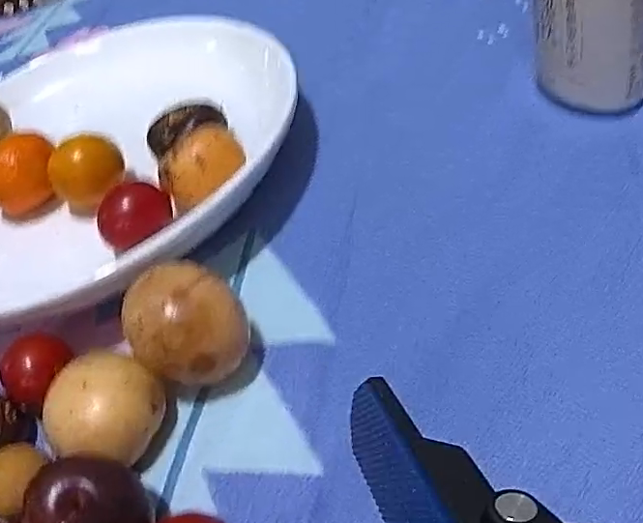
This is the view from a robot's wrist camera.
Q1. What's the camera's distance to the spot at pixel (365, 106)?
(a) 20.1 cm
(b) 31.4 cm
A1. b

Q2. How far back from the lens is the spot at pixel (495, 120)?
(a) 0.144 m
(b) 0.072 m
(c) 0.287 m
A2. c

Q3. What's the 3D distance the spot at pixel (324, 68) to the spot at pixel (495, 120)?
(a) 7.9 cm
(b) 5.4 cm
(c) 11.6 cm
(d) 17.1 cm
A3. c

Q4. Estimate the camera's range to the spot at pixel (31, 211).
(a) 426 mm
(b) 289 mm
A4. b

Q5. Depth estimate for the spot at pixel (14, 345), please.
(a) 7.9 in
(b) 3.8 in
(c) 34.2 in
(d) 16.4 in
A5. a

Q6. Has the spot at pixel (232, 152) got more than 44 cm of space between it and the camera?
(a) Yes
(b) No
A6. b

